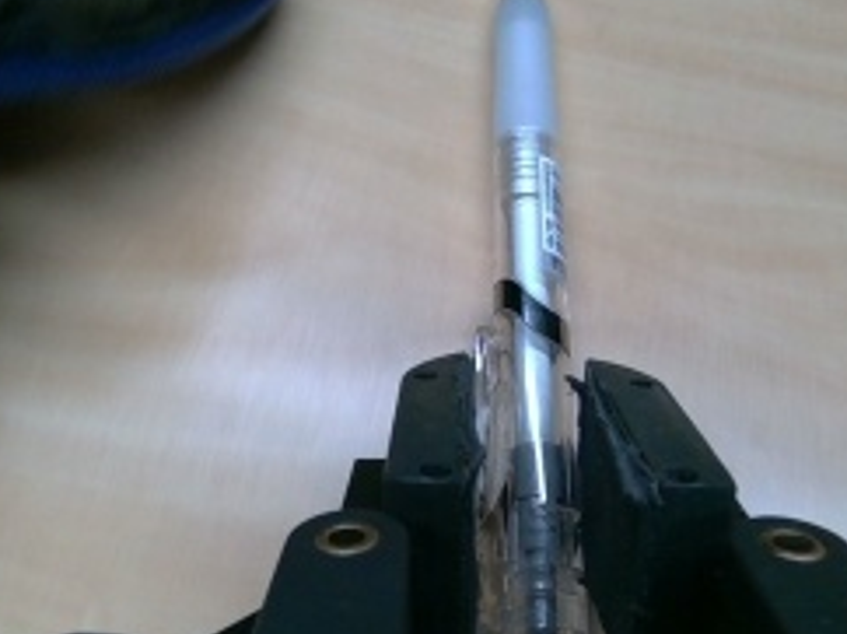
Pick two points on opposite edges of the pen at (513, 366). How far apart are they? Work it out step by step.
True span ≈ 1.1 cm
Edges: (480, 368), (564, 364)
Span in the image = √((564 − 480)² + (368 − 364)²) = 84 px
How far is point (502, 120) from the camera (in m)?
0.140
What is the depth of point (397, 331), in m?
0.125
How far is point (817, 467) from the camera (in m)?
0.116
